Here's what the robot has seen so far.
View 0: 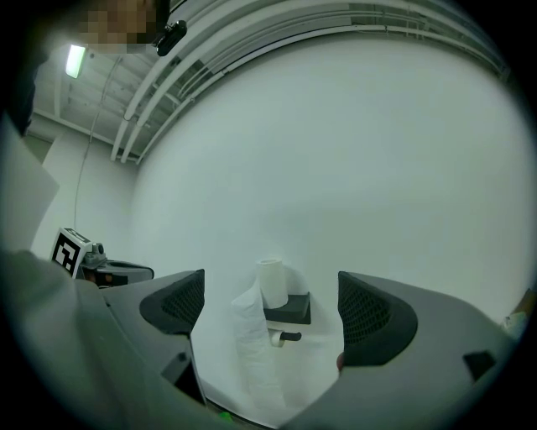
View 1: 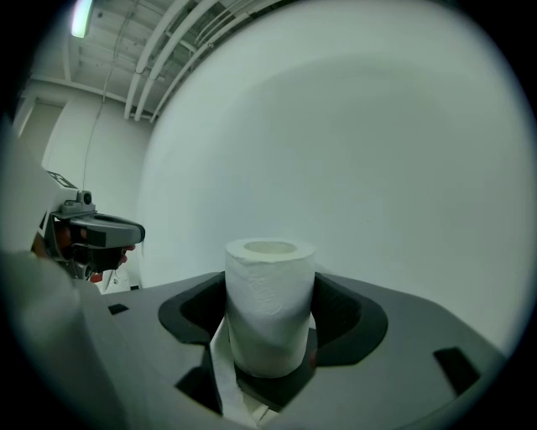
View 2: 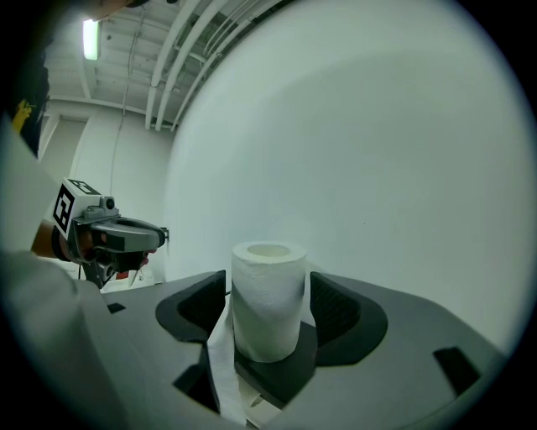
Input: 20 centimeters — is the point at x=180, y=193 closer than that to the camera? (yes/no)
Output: no
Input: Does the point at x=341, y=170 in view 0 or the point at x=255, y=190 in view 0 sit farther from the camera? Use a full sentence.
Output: Depth comparison of the point at x=341, y=170 in view 0 and the point at x=255, y=190 in view 0: the farther is the point at x=255, y=190 in view 0.
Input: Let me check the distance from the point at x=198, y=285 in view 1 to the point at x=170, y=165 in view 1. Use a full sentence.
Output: The distance separating the point at x=198, y=285 in view 1 and the point at x=170, y=165 in view 1 is roughly 48.8 centimeters.
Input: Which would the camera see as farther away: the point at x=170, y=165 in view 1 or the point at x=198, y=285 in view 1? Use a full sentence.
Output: Of the two, the point at x=170, y=165 in view 1 and the point at x=198, y=285 in view 1, the farther is the point at x=170, y=165 in view 1.
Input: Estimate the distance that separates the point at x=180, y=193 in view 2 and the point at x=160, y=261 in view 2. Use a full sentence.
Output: The point at x=180, y=193 in view 2 and the point at x=160, y=261 in view 2 sit about 141.8 centimeters from each other.
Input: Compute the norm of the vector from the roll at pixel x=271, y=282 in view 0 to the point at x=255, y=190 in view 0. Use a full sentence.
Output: The direct distance between the roll at pixel x=271, y=282 in view 0 and the point at x=255, y=190 in view 0 works out to 26.9 centimeters.
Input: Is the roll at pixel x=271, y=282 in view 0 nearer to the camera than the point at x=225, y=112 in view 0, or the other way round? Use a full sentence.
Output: Measured from the camera, the closer of the point at x=225, y=112 in view 0 and the roll at pixel x=271, y=282 in view 0 is the roll at pixel x=271, y=282 in view 0.
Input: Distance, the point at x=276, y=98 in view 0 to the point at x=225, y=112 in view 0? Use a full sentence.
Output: The point at x=276, y=98 in view 0 and the point at x=225, y=112 in view 0 are 32.2 centimeters apart.
